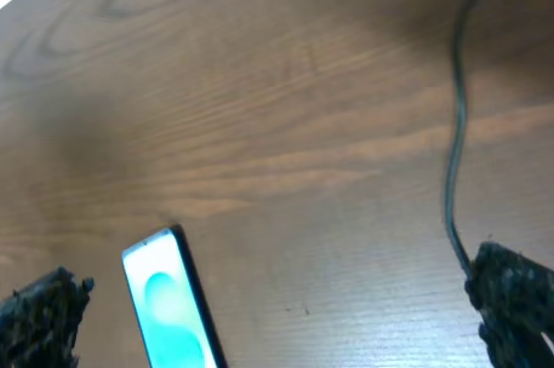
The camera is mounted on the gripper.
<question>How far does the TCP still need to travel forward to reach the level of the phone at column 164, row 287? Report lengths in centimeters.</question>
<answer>Estimated 19.2 cm.</answer>
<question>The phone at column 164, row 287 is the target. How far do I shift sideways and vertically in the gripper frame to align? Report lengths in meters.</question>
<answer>Move 0.085 m left and 0.185 m down.</answer>
